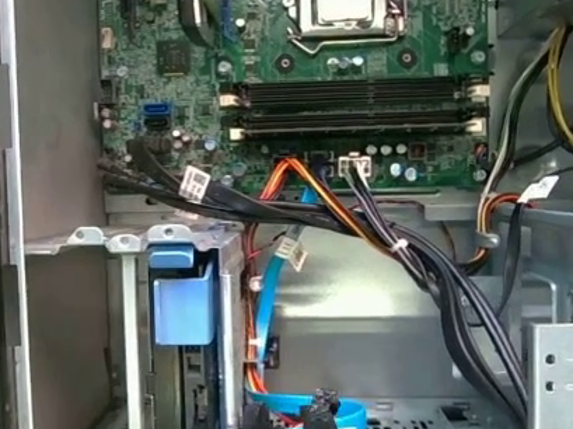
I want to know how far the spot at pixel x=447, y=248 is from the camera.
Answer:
about 36.4 cm
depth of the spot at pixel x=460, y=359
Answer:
about 25.4 cm
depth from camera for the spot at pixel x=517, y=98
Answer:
about 34.3 cm
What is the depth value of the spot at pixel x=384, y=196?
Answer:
about 35.9 cm
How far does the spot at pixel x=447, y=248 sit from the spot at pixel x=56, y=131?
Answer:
about 24.8 cm
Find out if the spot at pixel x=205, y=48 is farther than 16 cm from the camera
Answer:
yep
